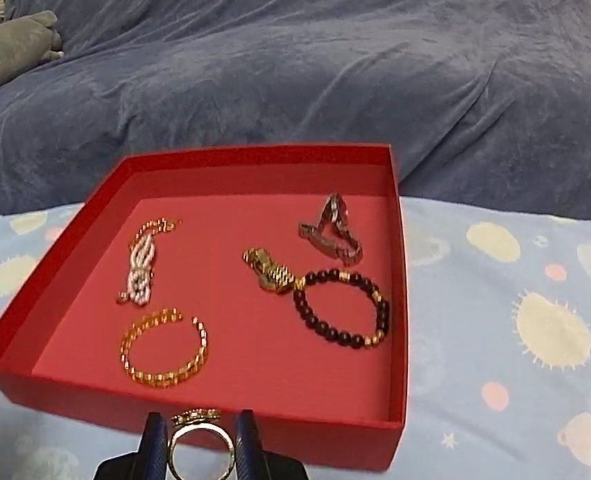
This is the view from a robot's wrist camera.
### How much further away from here is the point at (475, 232) than the point at (480, 357), in cm? Return JSON.
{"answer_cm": 9.0}

### Depth to the point at (483, 157), please. Report lengths in cm. Return JSON.
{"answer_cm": 72.3}

### What's the depth to the point at (216, 160), in cm? Return JSON.
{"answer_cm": 36.5}

### Compute the depth of the point at (424, 263) in camera coordinates. Report lengths in cm. Return JSON.
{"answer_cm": 30.1}

### Estimate depth: the point at (51, 79). Report lengths in cm. Return JSON.
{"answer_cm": 87.3}

### Estimate the distance between the camera and the point at (438, 98). Report lengths in cm. Return JSON.
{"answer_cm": 70.1}

### What's the spatial distance between the point at (475, 232) and the point at (483, 157), in cm? Return JSON.
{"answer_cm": 46.7}

### Tell me the distance between the point at (480, 357) and the point at (438, 98). Report lengths in cm. Return JSON.
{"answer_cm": 58.0}

